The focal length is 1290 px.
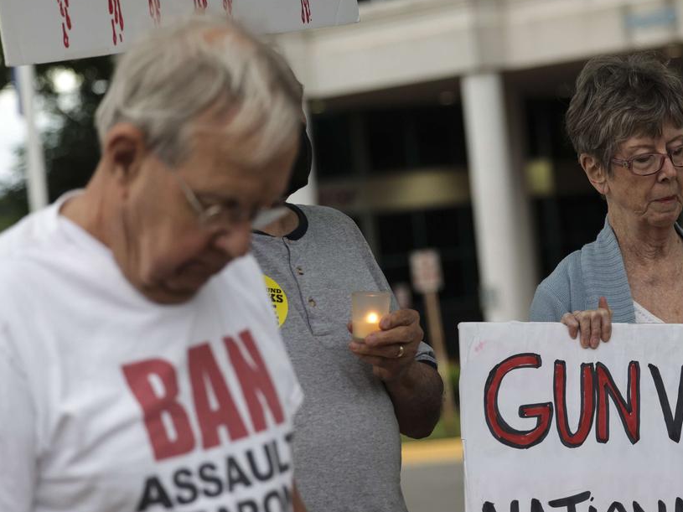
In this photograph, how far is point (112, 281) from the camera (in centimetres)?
173

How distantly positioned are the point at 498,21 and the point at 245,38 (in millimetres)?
22737

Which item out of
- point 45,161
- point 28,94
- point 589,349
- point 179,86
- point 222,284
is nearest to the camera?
point 179,86

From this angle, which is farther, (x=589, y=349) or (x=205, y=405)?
(x=589, y=349)

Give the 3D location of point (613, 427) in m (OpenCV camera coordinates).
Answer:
(0.66, 0.41, 3.07)

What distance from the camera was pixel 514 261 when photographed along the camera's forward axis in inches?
963

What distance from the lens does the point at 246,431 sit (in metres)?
1.82

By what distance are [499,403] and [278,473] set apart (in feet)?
4.25

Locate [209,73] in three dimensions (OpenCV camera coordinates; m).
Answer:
(-0.17, -0.23, 1.64)

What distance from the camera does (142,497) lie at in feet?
5.58

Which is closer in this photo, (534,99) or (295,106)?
(295,106)

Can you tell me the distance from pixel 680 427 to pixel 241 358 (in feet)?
5.03

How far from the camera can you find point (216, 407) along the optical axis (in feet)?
5.91

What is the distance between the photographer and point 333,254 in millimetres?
2888

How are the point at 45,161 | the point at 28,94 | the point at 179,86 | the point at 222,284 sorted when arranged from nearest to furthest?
the point at 179,86 < the point at 222,284 < the point at 28,94 < the point at 45,161

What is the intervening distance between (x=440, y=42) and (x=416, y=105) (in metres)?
5.62

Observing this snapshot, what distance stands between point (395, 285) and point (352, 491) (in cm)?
2760

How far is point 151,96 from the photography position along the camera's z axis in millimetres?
1647

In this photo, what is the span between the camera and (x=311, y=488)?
2.66m

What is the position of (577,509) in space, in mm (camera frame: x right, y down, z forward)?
(561, 604, 3027)

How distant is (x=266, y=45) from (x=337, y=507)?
47.9 inches

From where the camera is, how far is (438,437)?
1725cm

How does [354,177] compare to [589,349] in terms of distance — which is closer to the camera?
[589,349]
